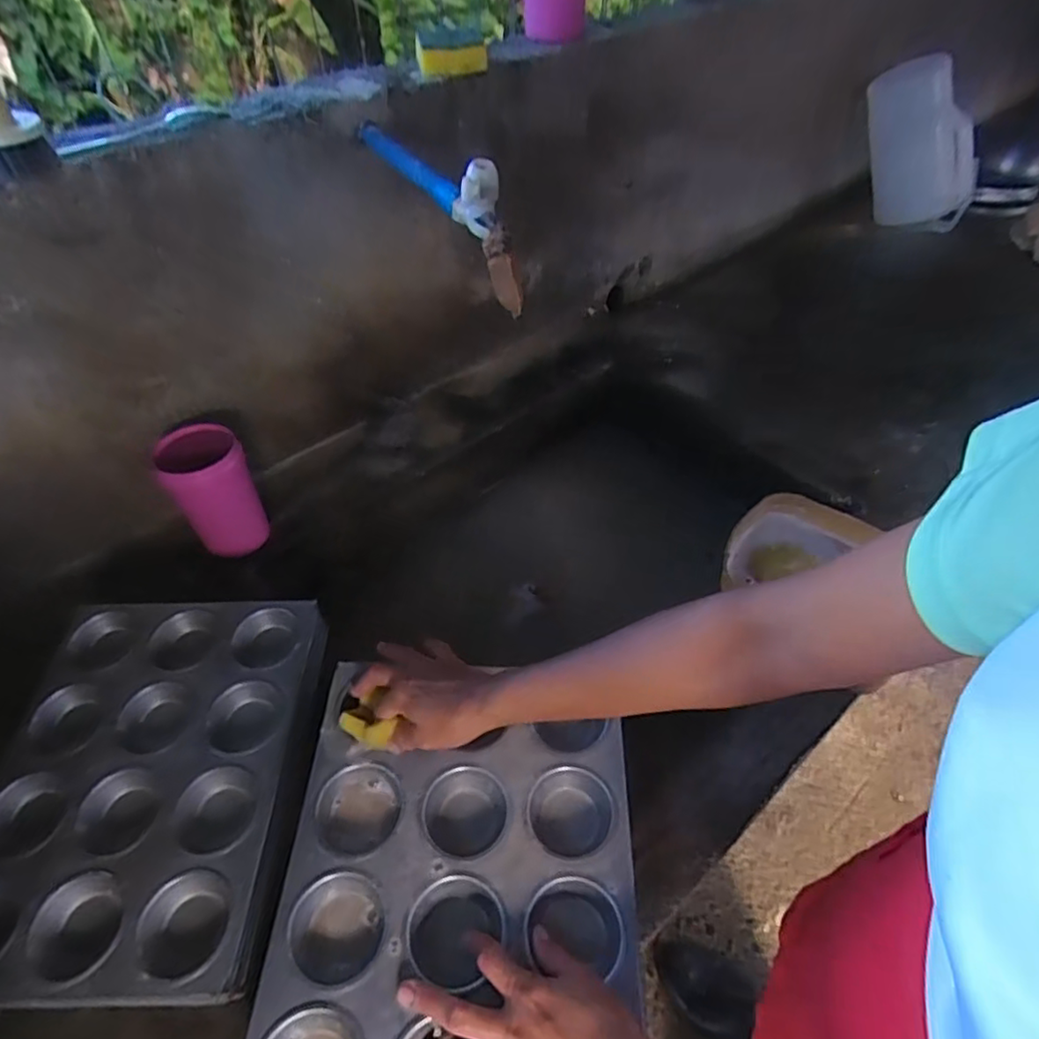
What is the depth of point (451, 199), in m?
0.597
